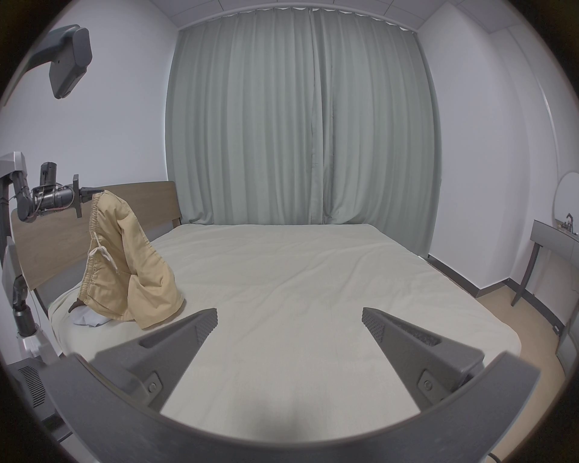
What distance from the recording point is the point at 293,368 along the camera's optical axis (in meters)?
0.28

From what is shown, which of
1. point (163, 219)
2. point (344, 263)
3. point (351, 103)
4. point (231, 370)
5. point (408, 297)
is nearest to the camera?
point (231, 370)

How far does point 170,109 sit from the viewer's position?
1.09 meters

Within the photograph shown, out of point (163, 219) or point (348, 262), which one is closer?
point (348, 262)

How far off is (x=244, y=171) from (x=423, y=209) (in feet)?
6.00

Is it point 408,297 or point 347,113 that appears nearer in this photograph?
point 408,297

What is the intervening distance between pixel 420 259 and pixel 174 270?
4.386 feet

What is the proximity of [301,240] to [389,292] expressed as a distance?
2.088 ft

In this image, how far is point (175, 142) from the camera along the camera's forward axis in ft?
3.95

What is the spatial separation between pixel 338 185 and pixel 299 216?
1.523ft

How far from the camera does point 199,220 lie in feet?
4.88

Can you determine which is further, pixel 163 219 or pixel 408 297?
pixel 163 219

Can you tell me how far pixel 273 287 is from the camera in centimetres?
56.1

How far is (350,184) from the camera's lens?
51.74 inches

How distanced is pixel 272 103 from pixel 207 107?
619 mm

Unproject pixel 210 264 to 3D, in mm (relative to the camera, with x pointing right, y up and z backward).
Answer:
(-391, -164, -725)

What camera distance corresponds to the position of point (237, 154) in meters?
1.30

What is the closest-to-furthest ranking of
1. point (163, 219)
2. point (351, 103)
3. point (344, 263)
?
1. point (344, 263)
2. point (351, 103)
3. point (163, 219)

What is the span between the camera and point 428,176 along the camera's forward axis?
118.3 cm

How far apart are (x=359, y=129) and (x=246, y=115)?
1.01 metres

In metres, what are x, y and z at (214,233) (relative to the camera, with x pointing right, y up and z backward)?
(-0.610, -0.012, -1.210)

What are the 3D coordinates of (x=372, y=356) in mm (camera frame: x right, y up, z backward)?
(197, -294, -279)

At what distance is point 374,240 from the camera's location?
3.358 ft
